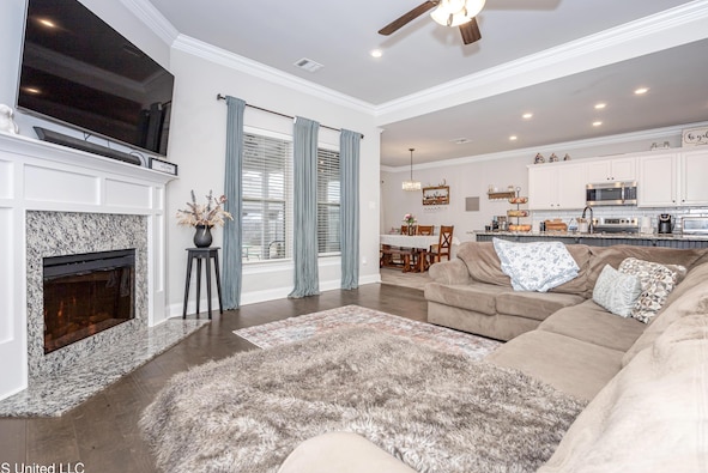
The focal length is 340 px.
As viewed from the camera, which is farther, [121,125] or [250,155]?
[250,155]

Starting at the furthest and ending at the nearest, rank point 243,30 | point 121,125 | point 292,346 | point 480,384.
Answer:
1. point 243,30
2. point 121,125
3. point 292,346
4. point 480,384

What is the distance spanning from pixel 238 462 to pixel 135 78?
3258mm

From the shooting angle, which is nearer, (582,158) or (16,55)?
(16,55)

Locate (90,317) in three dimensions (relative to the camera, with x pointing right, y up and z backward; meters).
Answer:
(-2.09, -0.65, -2.75)

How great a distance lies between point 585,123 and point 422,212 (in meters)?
4.89

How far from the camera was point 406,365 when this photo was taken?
1493mm

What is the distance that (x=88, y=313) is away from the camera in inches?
108

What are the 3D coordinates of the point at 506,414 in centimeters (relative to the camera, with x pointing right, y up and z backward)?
(46, -54, -101)

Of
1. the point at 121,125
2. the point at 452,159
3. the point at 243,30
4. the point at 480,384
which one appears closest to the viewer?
the point at 480,384

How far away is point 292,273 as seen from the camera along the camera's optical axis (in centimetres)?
491

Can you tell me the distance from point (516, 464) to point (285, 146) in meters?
4.66

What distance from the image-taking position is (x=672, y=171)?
5642mm

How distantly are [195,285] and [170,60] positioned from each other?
2.55 metres

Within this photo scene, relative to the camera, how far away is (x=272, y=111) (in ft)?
15.2

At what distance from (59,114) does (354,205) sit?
383cm

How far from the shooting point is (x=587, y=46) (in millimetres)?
3637

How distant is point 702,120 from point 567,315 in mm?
6068

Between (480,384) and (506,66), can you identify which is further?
(506,66)

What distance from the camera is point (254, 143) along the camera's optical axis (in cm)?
454

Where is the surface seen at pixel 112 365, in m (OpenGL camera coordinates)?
(-1.72, -0.92, -2.46)

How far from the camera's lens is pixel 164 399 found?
167 cm

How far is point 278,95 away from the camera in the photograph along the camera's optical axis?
473 centimetres
